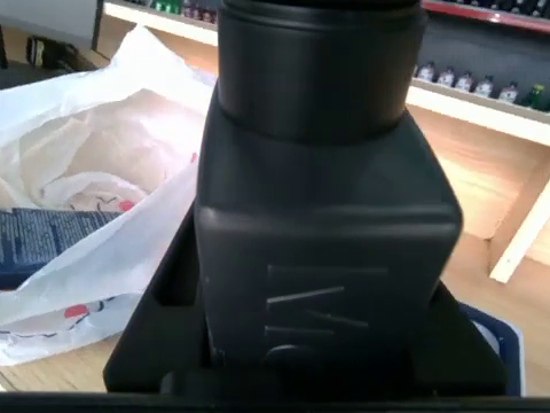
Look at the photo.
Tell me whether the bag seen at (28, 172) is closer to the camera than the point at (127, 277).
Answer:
No.
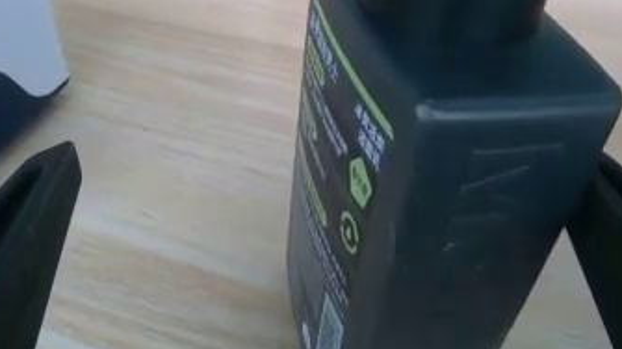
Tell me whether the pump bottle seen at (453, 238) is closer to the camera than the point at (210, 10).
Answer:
Yes.
